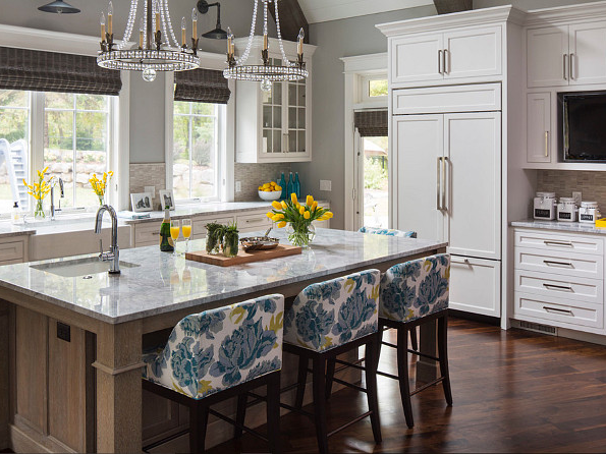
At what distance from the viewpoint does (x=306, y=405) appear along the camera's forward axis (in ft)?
13.4

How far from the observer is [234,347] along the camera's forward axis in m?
2.82

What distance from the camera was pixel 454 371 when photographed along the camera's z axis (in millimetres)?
4730

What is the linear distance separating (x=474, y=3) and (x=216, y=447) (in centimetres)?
491

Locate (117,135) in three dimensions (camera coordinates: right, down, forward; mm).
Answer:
(-1706, -839, 6226)

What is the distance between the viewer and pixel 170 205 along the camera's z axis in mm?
6522

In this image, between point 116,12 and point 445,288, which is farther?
point 116,12

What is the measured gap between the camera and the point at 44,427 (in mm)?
3266

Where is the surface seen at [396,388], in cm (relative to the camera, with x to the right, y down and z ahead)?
(61, 105, 441)

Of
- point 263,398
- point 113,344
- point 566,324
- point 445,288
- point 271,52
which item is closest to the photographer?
point 113,344

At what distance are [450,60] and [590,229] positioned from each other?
185 centimetres

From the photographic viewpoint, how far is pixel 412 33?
20.2ft

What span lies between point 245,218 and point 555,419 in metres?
3.70

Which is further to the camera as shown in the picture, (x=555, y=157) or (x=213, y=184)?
(x=213, y=184)

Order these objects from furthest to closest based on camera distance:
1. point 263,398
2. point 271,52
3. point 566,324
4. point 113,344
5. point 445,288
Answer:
point 271,52
point 566,324
point 445,288
point 263,398
point 113,344

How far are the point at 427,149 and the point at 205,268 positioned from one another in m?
3.18

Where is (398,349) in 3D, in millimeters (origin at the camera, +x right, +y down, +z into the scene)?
(543, 697, 3864)

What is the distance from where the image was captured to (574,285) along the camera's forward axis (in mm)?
5481

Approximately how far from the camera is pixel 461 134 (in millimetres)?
5927

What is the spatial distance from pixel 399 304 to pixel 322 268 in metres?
0.53

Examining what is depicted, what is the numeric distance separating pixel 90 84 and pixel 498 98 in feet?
11.5

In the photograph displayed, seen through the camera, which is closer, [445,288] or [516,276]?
[445,288]

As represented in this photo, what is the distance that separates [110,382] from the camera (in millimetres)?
2702
